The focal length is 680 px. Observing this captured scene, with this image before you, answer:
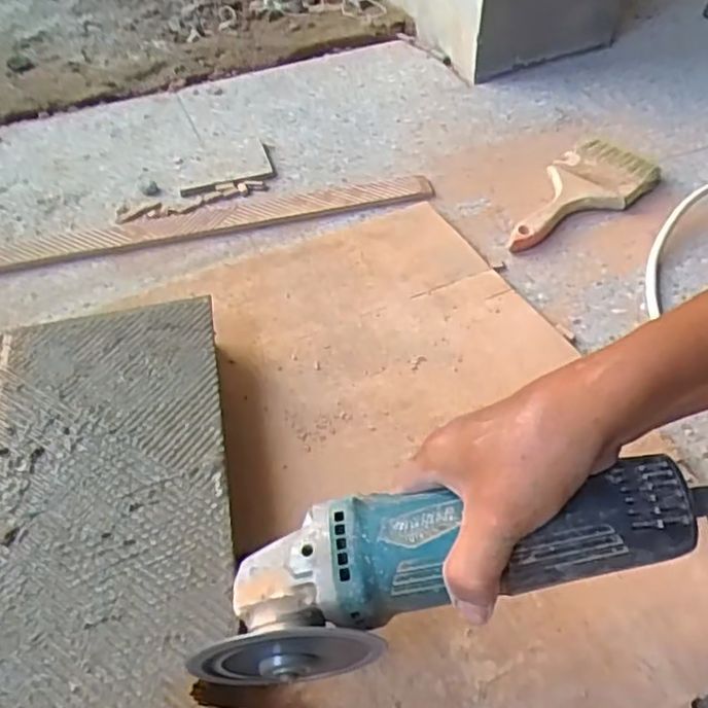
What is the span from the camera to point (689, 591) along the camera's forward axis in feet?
1.455

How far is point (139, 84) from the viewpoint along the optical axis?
93.4 centimetres

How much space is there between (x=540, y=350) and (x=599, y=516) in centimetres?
27.4

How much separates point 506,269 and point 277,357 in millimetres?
248

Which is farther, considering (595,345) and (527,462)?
(595,345)

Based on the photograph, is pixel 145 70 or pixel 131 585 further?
pixel 145 70

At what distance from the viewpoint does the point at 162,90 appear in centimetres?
93.0

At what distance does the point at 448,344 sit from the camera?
1.995 feet

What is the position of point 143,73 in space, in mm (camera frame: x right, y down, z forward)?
(-291, -388, 944)

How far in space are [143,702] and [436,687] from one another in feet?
0.568

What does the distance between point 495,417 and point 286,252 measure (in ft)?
1.323

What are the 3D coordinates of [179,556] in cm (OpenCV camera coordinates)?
(-11.0, 12.7, 42.9)

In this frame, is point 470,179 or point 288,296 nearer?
point 288,296

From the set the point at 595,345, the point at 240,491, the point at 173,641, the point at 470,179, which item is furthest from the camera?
the point at 470,179

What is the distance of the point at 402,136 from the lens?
2.746 feet

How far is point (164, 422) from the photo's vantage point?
1.631ft

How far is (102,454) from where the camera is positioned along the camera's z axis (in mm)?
483

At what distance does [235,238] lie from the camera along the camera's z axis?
2.374 ft

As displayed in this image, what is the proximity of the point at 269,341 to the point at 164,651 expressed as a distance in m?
0.289

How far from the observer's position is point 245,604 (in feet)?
1.202

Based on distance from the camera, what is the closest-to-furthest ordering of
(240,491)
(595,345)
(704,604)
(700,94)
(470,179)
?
(704,604) → (240,491) → (595,345) → (470,179) → (700,94)

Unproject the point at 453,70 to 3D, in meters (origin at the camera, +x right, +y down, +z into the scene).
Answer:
(0.136, -0.387, 0.932)

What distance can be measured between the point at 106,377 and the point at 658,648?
429 mm
